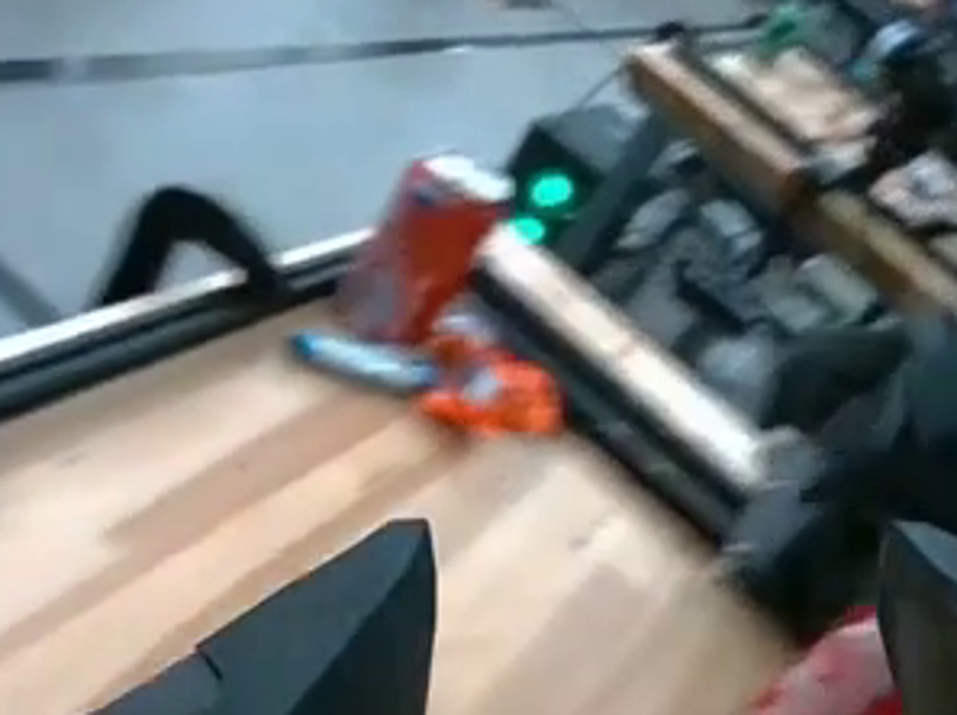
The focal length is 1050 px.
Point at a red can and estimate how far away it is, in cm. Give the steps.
Location: (407, 278)
Endpoints: (370, 340), (473, 161)
Apparent size = √((473 - 370)² + (340 - 161)²) = 207 px
Actual size ≈ 12.8 cm
Depth = focal length × actual size / apparent size = 1050 × 12.8 / 207 = 64.9 cm
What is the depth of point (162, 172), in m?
2.252
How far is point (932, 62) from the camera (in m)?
1.501
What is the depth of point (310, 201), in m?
2.492
